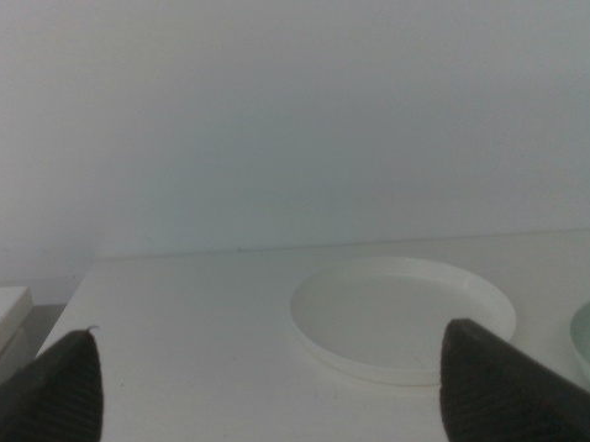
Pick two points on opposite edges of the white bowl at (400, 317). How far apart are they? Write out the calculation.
Real span: about 18.0 cm
Edge pixels: (291, 314), (515, 328)
Apparent span = sqrt((515 - 291)^2 + (328 - 314)^2) = 224 px
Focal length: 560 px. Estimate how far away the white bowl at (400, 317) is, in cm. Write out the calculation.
Depth = focal length * real span / apparent span = 560 * 18.0 / 224 = 45.0 cm
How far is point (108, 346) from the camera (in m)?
0.48
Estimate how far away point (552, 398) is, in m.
0.08
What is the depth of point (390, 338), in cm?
45.7
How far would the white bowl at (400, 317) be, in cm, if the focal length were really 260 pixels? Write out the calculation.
Depth = focal length * real span / apparent span = 260 * 18.0 / 224 = 20.9 cm
